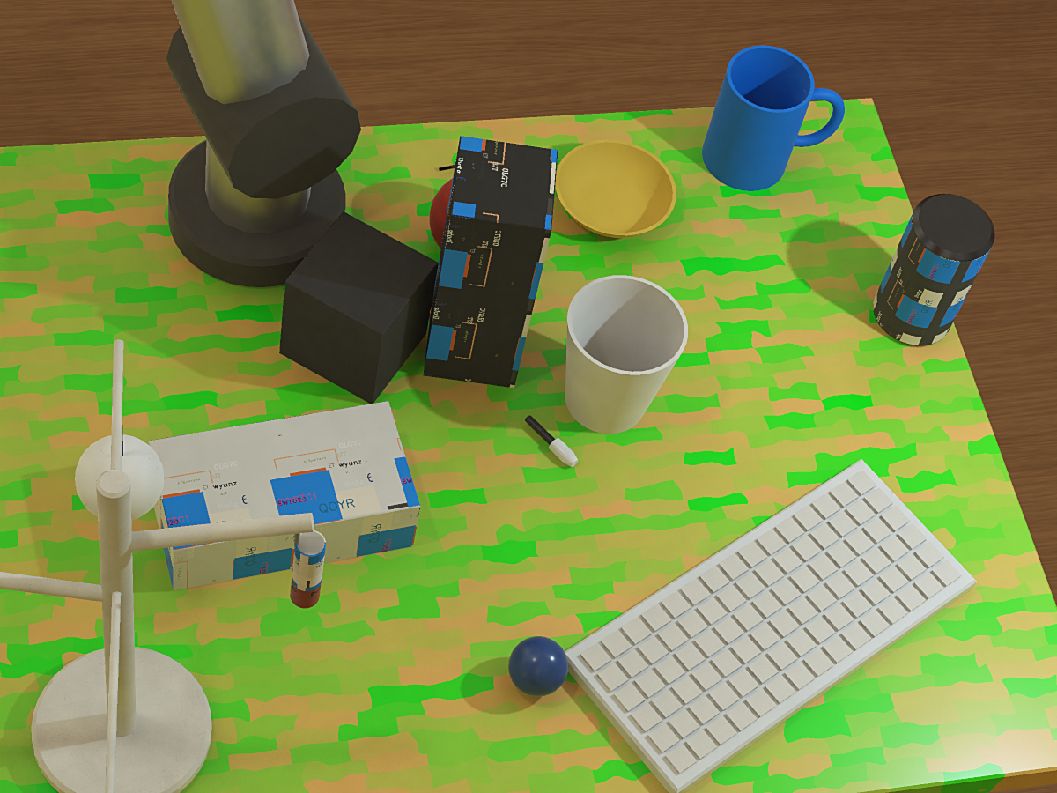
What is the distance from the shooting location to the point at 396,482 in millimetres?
1558

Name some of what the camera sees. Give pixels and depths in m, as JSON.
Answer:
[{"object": "box", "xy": [490, 261], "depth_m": 1.559}, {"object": "plug", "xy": [553, 443], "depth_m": 1.653}]

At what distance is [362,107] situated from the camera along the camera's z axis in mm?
3003

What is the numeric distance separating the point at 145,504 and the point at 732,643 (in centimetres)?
44.6

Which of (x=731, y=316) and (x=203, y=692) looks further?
(x=731, y=316)

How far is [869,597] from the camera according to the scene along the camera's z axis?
160.7 cm

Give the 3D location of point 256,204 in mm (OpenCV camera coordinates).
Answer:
(-208, -147, 1666)

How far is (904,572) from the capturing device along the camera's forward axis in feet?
5.33

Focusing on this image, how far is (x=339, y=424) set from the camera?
1.58 meters

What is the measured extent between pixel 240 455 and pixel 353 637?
0.15m

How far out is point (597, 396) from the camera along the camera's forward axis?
162.7 centimetres

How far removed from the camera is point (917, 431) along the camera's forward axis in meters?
1.72

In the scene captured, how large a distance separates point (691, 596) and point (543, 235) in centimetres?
28.6

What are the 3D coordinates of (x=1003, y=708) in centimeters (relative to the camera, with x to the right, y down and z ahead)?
(34.8, 22.9, 159.0)

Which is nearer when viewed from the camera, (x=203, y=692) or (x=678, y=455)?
(x=203, y=692)

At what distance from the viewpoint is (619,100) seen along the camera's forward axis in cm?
307.7

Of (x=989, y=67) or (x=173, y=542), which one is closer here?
(x=173, y=542)

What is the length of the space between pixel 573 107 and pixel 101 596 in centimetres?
184.9
